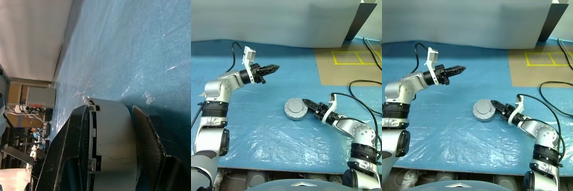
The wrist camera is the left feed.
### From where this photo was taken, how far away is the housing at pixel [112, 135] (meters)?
I'd estimate 0.089 m.

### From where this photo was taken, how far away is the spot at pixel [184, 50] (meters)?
I'd estimate 0.085 m.

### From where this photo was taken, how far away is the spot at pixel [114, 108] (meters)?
I'd estimate 0.105 m.

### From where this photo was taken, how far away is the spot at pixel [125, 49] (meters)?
I'd estimate 0.147 m.

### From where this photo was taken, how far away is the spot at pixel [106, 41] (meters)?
I'd estimate 0.196 m.

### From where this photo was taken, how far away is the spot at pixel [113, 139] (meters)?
I'd estimate 0.088 m.

